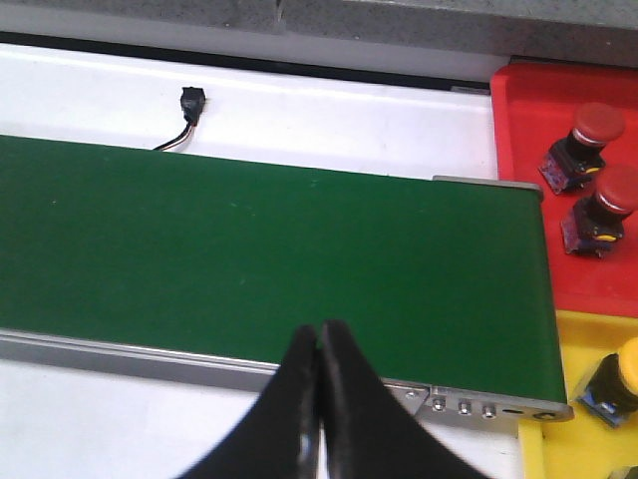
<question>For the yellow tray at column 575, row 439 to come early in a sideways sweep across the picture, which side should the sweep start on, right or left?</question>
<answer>right</answer>
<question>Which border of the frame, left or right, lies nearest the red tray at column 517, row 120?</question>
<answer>right</answer>
